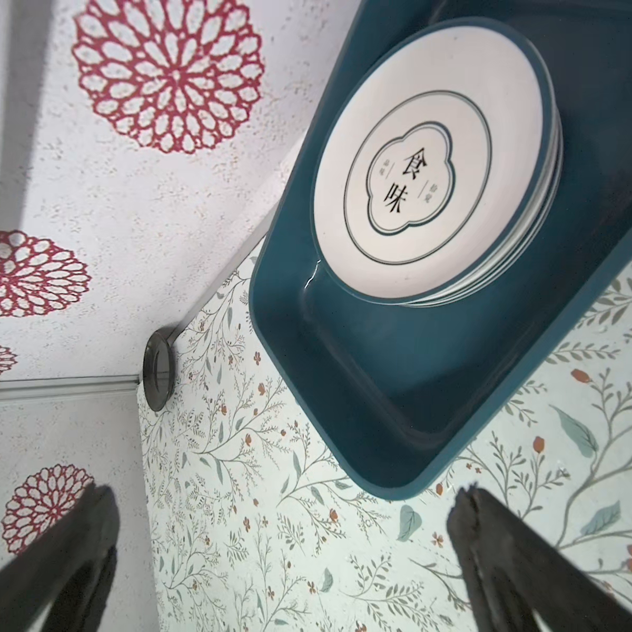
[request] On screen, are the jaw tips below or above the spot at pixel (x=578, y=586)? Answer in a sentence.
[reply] In the image, the jaw tips are above the spot at pixel (x=578, y=586).
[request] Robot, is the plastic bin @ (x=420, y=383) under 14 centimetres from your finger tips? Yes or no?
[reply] no
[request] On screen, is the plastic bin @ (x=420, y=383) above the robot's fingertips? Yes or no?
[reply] Yes.
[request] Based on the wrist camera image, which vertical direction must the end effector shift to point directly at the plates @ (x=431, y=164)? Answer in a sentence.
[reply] To point right at the plates, the image-frame shift for the gripper is up.
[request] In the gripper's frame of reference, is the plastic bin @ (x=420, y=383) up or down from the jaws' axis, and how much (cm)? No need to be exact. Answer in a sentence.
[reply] The up/down move of the end effector in its own frame that lines it up with the plastic bin @ (x=420, y=383) is 10 centimetres down.
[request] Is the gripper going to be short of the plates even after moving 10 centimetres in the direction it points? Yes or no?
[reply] yes
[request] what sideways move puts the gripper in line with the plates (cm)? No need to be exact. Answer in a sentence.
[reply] Measured left/right from the fingertips, the plates sit 10 centimetres to the right.
